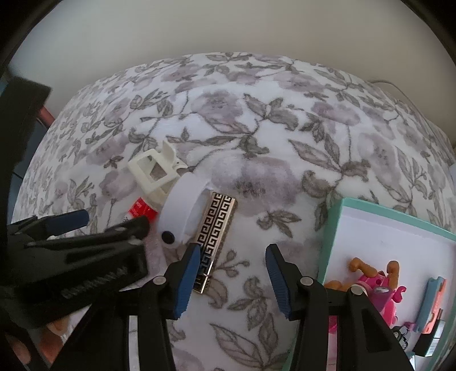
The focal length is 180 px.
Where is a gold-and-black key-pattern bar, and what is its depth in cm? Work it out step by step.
Location: (218, 228)
Edges: (195, 237), (221, 247)
Size in the image = √((221 - 195)² + (247 - 237)²) = 28 px
Actual size ≈ 2.2 cm
Distance = focal length × actual size / size in the image = 180 × 2.2 / 28 = 14.1 cm
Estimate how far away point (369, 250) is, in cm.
11.9
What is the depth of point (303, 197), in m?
0.143
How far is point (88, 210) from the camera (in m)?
0.174
